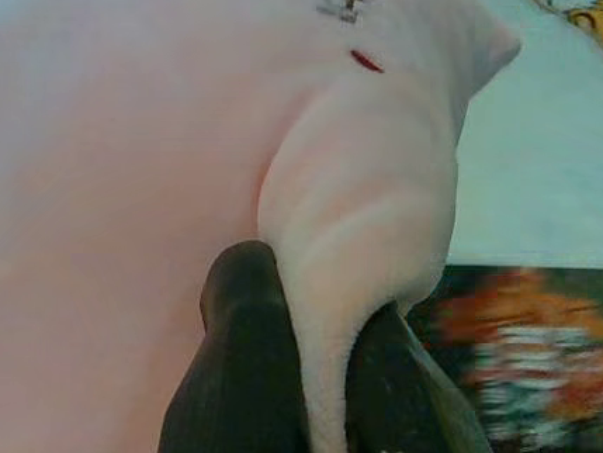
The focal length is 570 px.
Input: Relative to the camera, is the surface at [367, 256] nearer than the surface at [41, 297]?
Output: yep
Input: Can you tell how far the surface at [385, 62] is from the camera, in cm? Tell me briefly.
Output: I'd say 13.5 centimeters.
Input: What's the camera's distance to the surface at [65, 18], in cm? Tell me briefly.
Output: 13.4 centimeters, roughly.
